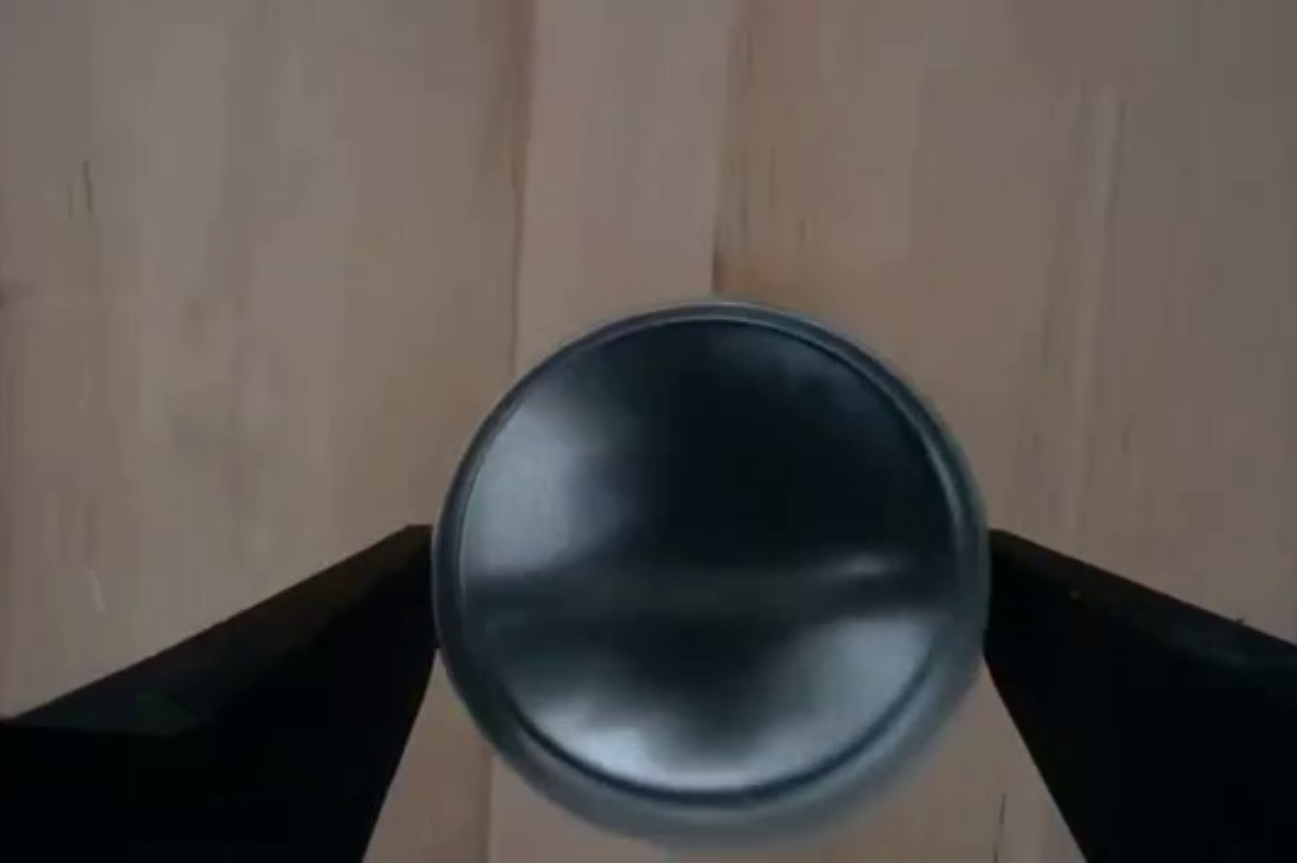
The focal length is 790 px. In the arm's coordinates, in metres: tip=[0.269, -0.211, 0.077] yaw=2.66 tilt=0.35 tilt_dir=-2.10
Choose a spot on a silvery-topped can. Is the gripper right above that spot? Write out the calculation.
Silvery-topped can: at (710, 578)
Where the gripper would land: (719, 569)
Offset right in the image: about -0.003 m
Offset up in the image: about 0.002 m
Image right, in the arm's axes = (cos(yaw), sin(yaw)) = (cos(2.66), sin(2.66)) = (-0.886, 0.463)
Image up, in the arm's axes = (-sin(yaw), cos(yaw)) = (-0.463, -0.886)
Move = offset right * image right + offset up * image up = -0.003 * (-0.886, 0.463) + 0.002 * (-0.463, -0.886) = (0.002, -0.003) m
Goal = tip + move = (0.269, -0.211) + (0.002, -0.003) = (0.271, -0.214) m
Distance to move = sqrt(0.002^2 + (-0.003)^2) = 0.004 m
Lined up (within 0.02 m)? 0.004 < 0.02, so yes
